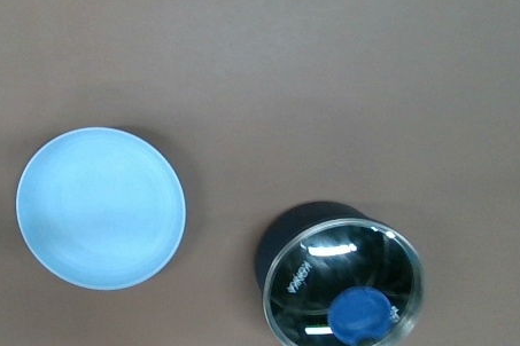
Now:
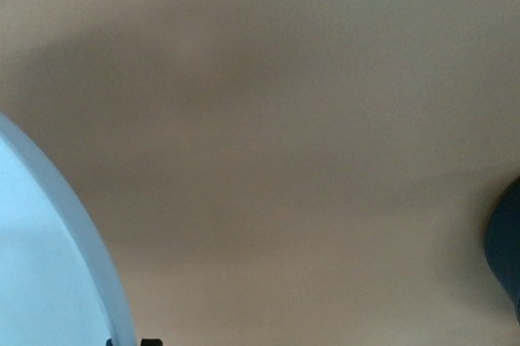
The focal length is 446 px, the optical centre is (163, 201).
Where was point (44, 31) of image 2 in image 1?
out of view
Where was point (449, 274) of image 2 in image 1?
[235, 289]
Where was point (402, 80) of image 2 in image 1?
[200, 141]
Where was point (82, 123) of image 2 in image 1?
out of view
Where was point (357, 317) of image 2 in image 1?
[172, 326]
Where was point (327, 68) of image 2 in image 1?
[153, 126]
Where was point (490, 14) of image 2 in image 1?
[249, 107]
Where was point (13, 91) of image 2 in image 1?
out of view
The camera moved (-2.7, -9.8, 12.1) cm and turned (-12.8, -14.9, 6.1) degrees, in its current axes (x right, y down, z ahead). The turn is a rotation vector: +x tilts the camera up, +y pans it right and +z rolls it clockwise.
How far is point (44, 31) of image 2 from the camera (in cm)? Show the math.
Same point in image 1: out of view, so can't triangulate
Depth ≈ 38.6 cm
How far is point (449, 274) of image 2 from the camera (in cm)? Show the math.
Same point in image 1: (235, 289)
Lens distortion: small
With the camera's turn undone = (235, 289) rotated by (12.8, 14.9, -6.1) degrees = (364, 176)
Disparity in y = 176 - 274 = -98 px
Pixels from centre = 176 - 201 = -25 px
Depth = (focal length × move down - pixels from centre × move ahead) / disparity = (446 × (-9.8) - (-25) × 12.1) / (-98) = (-4370.8 - (-302.5)) / (-98) = -4068.3 / (-98) = 41.5 cm
